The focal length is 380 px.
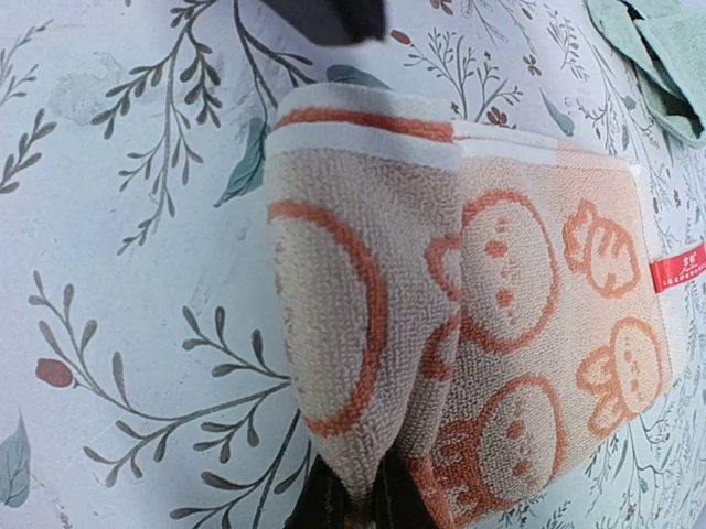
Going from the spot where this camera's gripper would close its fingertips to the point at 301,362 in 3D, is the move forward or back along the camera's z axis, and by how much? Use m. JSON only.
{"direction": "back", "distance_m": 0.022}

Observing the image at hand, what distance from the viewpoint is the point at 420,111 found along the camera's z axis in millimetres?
81

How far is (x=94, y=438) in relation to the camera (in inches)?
2.82

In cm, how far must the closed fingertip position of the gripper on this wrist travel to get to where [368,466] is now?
2.5

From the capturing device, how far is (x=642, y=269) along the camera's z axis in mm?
146

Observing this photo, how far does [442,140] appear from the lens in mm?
83

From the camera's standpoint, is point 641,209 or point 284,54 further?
point 641,209

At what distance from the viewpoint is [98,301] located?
76mm

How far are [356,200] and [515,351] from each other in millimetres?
73

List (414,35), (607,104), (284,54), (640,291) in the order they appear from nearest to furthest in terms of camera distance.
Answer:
(284,54) → (414,35) → (640,291) → (607,104)

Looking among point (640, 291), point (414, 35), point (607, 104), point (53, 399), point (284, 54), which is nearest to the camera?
point (53, 399)

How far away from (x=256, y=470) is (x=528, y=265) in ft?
0.338

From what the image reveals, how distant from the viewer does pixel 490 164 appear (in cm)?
11.6

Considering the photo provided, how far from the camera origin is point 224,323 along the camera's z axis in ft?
0.291

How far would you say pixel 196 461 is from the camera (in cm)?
8.2

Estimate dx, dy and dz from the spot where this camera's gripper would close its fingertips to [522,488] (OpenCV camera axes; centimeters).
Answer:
(5.7, 2.7, 1.2)

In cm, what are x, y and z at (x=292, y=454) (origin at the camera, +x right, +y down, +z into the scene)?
(-1.7, 5.3, 9.3)

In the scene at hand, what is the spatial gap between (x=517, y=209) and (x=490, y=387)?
5.8 centimetres

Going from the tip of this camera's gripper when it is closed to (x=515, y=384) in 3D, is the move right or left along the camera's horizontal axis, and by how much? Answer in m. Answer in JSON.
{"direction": "right", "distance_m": 0.049}

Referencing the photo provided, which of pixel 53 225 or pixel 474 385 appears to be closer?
pixel 53 225

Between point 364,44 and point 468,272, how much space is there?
0.267 ft

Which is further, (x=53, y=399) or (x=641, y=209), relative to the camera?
(x=641, y=209)

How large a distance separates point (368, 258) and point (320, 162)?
0.022 m

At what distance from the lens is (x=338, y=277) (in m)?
0.071

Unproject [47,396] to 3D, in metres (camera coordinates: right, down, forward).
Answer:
(-0.076, 0.033, 0.068)

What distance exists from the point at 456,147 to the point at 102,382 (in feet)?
0.341

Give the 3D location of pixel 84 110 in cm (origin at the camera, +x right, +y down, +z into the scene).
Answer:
(-7.1, -4.0, 7.6)
